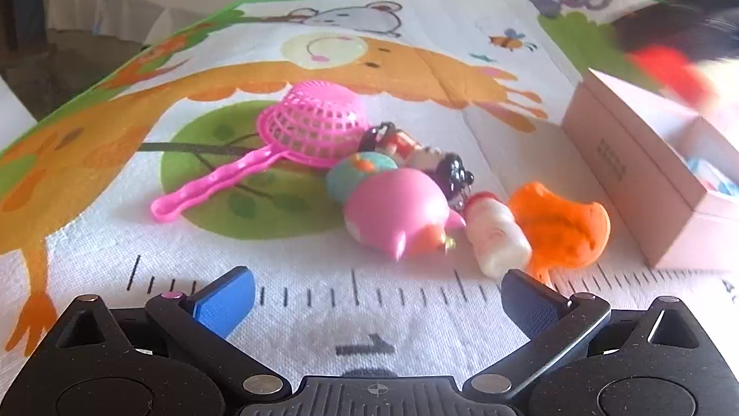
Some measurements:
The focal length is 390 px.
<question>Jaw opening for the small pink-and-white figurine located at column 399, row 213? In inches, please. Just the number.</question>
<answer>1.7</answer>
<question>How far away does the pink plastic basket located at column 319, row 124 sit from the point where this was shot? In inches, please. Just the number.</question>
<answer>9.0</answer>
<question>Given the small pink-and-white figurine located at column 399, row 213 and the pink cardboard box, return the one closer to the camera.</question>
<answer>small pink-and-white figurine</answer>
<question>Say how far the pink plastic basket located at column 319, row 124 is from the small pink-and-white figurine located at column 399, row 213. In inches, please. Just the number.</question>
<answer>3.5</answer>
